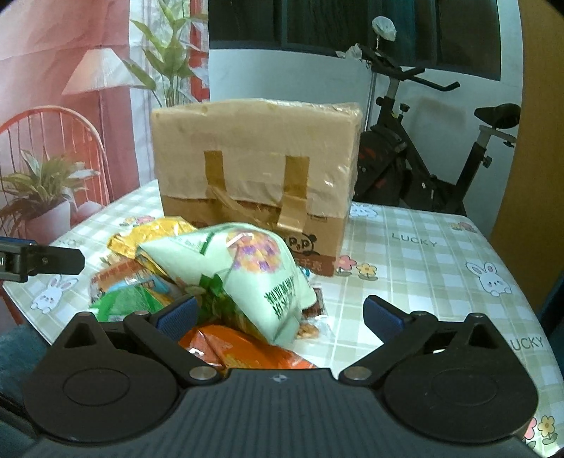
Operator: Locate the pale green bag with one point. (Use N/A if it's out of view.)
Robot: (246,271)
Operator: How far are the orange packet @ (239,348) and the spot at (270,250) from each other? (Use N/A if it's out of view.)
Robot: approx. 86 millimetres
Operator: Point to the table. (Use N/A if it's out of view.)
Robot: (423,264)
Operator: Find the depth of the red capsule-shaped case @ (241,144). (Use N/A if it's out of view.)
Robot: N/A
